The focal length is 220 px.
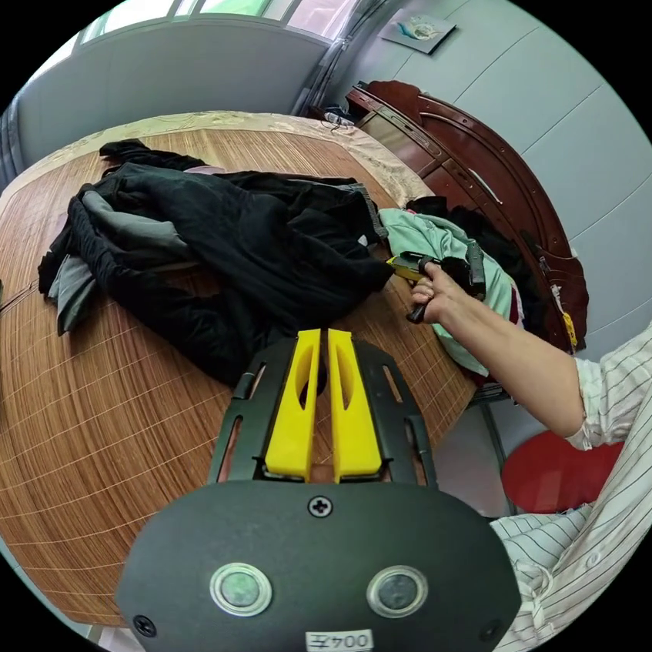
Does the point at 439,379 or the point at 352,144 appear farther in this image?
the point at 352,144

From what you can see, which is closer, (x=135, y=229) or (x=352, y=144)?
(x=135, y=229)

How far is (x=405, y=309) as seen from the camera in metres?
0.673

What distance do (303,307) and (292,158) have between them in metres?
0.778

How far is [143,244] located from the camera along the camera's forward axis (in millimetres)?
313

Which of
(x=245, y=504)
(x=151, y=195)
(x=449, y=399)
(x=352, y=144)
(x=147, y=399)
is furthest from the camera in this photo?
(x=352, y=144)

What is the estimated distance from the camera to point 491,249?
2.387 feet

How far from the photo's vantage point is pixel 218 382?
365 millimetres

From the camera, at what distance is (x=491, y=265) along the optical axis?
63.9cm

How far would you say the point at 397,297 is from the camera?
680 millimetres

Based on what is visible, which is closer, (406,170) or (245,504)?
(245,504)

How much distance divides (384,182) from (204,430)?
1355 mm

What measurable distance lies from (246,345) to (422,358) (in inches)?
19.96

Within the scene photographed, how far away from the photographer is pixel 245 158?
66.5 centimetres

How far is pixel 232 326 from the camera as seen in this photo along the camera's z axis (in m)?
0.392

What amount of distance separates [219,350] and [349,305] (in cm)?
30.2

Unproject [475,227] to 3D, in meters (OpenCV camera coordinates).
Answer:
(0.667, -0.445, 0.785)

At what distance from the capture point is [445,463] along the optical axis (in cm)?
128.1

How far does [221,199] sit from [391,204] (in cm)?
84.6

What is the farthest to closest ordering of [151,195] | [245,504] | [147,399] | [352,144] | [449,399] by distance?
[352,144] > [449,399] > [151,195] > [147,399] > [245,504]

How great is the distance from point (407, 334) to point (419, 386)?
0.158 metres

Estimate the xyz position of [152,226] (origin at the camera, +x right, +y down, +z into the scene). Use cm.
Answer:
(-34.9, -20.7, 32.8)

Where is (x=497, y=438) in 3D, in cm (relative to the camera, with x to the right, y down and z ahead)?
(168.2, 105.7, 154.0)
